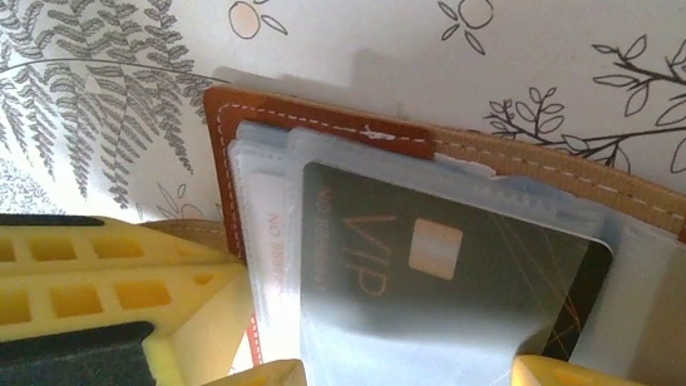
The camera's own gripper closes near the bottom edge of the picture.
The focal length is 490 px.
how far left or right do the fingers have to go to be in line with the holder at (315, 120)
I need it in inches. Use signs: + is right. -0.8
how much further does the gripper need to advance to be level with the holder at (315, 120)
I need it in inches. 1.1
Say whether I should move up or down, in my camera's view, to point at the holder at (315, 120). up
